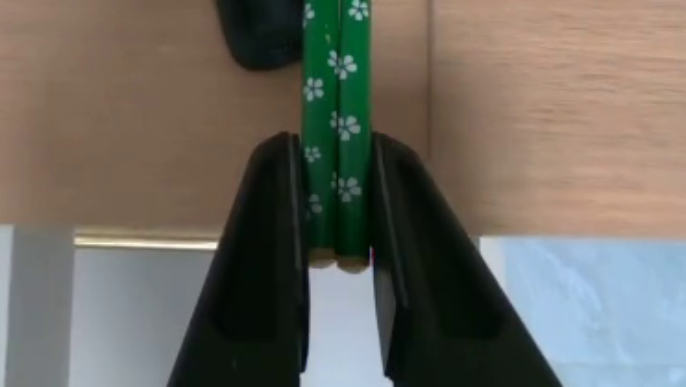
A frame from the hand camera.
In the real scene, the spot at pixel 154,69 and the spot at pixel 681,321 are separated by 41 inches, point to point.
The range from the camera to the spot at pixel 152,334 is 21 inches.
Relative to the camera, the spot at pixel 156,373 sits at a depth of 21 inches.
